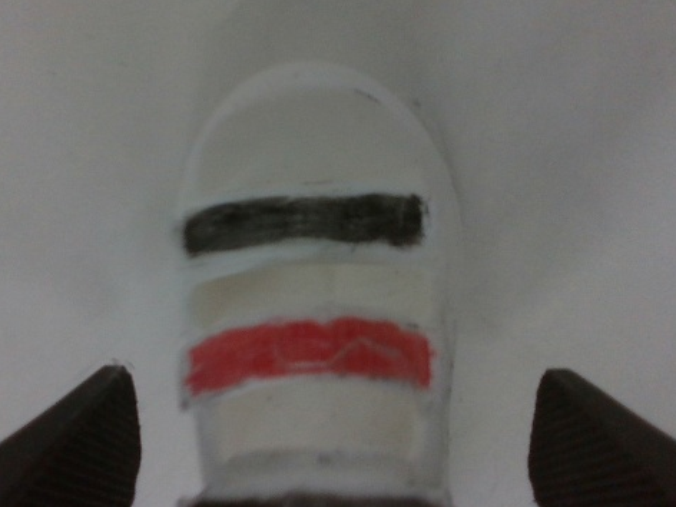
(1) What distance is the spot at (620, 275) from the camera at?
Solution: The spot at (620, 275) sits about 0.153 meters away.
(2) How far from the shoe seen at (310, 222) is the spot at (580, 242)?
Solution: approx 0.070 meters
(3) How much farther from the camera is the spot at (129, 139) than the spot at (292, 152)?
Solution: by 0.033 meters
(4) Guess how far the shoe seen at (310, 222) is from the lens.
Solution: Close to 0.116 meters.
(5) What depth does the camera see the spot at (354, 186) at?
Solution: Approximately 0.119 meters.
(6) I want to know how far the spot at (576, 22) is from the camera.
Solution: About 0.145 meters from the camera.
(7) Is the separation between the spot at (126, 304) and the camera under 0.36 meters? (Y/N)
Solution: Y
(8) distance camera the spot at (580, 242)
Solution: 0.152 meters, roughly.
